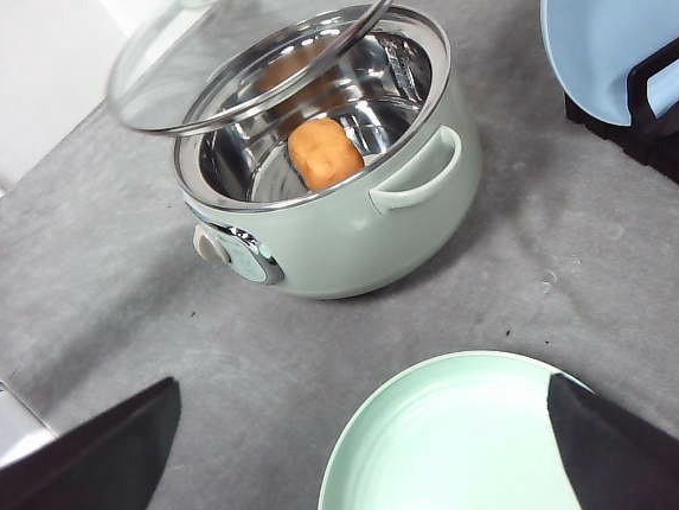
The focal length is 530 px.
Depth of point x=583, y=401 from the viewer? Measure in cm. 10.6 cm
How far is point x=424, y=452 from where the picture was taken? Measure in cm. 35.5 cm
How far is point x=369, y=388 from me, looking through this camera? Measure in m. 0.407 m
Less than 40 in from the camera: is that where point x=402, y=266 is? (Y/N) Y
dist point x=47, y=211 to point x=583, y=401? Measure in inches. 30.7 in
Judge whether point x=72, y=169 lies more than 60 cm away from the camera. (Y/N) Y
